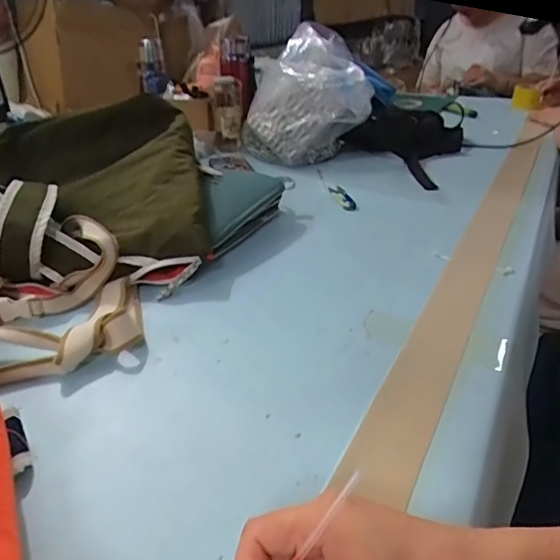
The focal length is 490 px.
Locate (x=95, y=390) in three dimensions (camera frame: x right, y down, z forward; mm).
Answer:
(-174, 105, 465)

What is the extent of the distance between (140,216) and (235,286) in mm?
149

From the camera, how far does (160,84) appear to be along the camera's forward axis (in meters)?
1.104

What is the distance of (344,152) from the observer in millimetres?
1022

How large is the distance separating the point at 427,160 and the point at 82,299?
0.720m

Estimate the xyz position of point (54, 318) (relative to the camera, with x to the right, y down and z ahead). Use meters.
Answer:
(-0.258, 0.044, 0.566)

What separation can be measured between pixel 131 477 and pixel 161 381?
0.113 metres

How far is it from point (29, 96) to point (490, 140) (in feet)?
5.400

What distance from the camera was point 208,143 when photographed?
1.028 meters

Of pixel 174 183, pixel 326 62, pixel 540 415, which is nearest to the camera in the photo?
pixel 174 183

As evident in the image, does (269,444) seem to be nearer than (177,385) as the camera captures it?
Yes

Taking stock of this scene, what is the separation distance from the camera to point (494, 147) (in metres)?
1.040

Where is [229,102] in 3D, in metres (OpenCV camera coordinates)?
(-0.102, -0.356, 0.992)

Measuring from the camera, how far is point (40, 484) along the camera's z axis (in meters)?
0.370

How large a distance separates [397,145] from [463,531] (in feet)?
2.777

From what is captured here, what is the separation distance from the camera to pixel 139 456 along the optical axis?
1.297ft

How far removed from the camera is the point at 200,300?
59.1 centimetres

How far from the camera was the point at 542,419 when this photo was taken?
122.3 cm

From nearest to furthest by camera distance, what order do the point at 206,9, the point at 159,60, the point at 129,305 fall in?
the point at 129,305 → the point at 159,60 → the point at 206,9

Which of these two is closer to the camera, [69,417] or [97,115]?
[69,417]

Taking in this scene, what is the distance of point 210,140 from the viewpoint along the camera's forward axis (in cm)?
103.2

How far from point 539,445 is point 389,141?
86.2 cm
